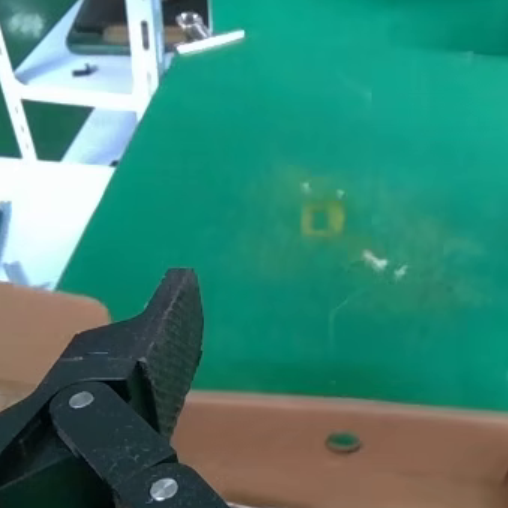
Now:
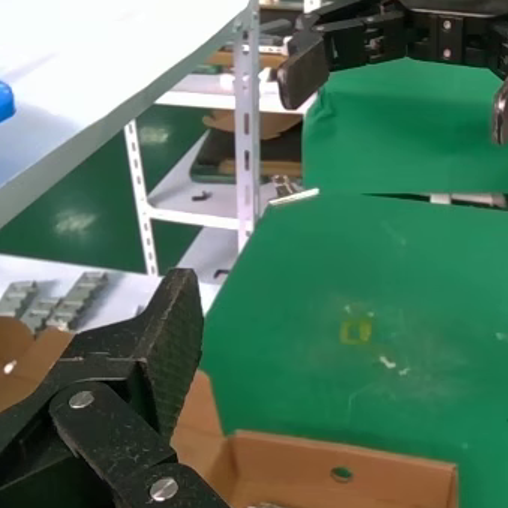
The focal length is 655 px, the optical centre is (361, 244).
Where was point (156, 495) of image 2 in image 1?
on the gripper
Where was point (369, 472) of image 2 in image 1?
[385, 436]
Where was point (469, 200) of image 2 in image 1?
hidden
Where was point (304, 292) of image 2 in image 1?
[242, 168]
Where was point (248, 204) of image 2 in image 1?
[146, 50]
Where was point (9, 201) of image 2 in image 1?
out of view
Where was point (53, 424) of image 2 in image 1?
on the gripper
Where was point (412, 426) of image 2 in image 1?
[427, 350]
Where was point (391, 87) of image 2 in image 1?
out of view
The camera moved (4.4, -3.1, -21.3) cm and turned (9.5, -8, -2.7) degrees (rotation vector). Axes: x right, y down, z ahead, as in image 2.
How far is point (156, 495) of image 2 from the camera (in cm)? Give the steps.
Same point in image 1: it moves with the camera, so can't triangulate
Estimated depth ≈ 8.4 cm
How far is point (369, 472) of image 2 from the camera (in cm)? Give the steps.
Same point in image 1: (385, 436)
Lens distortion: small
With the camera's turn undone = (385, 436) rotated by (-9.5, 8, 2.7) degrees = (470, 568)
Shift in x = 470 − 369 = 101 px
Pixels from centre = 470 − 361 = 109 px
Depth = (focal length × move right − pixels from centre × move ahead) ÷ shift = (655 × 4.4 − 109 × (-21.3)) ÷ 101 = (2882 − (-2321.7)) ÷ 101 = 5203.7 ÷ 101 = 51.5 cm
